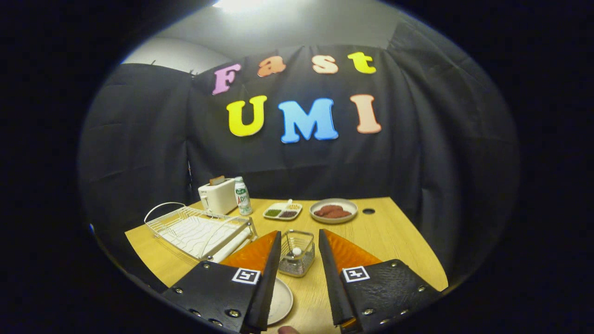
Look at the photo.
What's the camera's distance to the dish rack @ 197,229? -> 17.6 inches.
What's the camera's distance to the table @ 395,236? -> 13.7 inches.
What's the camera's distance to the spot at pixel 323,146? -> 33.5 inches.
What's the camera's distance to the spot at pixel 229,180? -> 27.8 inches.
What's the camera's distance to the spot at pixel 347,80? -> 29.9 inches.
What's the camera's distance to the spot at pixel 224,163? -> 36.5 inches.
